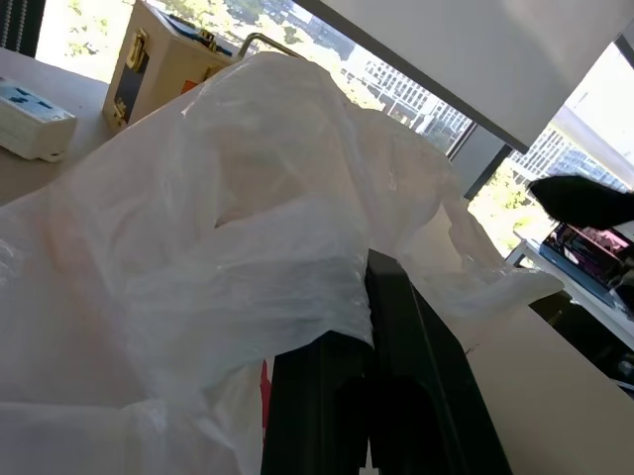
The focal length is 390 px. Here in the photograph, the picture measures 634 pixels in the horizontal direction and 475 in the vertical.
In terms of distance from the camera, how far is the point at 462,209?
0.488 feet

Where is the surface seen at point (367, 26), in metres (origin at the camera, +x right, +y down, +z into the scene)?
(0.109, -0.477, 0.861)

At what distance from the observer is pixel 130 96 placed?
15.91 inches

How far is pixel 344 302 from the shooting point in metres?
0.067

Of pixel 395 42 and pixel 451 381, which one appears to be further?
pixel 395 42

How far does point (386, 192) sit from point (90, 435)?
0.154 metres

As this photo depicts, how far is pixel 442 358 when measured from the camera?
0.204 ft

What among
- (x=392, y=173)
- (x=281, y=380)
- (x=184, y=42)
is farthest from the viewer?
(x=184, y=42)

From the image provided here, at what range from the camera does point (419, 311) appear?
2.67 inches

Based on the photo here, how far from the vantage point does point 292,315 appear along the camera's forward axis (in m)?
0.065

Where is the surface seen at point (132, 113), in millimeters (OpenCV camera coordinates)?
(-192, -131, 399)

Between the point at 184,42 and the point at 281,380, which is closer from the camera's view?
the point at 281,380

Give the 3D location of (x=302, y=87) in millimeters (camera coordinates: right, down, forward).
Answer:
(-5, -50, 128)

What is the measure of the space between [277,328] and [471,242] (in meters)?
0.103

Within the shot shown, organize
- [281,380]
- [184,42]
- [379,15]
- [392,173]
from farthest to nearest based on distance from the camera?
[379,15]
[184,42]
[392,173]
[281,380]

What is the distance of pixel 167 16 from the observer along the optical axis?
39.2 cm

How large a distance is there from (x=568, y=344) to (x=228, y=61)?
676mm

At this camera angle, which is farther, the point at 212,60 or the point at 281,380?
the point at 212,60

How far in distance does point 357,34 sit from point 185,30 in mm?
590

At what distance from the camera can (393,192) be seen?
0.135 m

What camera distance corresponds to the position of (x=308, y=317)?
65mm

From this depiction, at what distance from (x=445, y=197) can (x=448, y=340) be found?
0.296 ft
